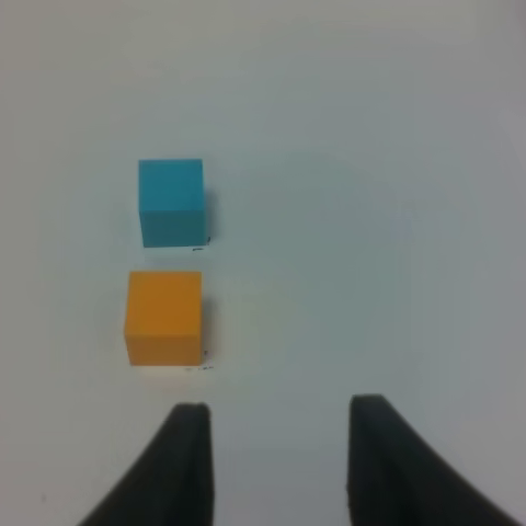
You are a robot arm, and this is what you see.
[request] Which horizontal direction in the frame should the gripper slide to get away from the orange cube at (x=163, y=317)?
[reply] Right
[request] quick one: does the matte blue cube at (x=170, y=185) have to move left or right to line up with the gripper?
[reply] Right
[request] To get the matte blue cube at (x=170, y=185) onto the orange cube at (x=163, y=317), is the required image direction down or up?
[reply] Down
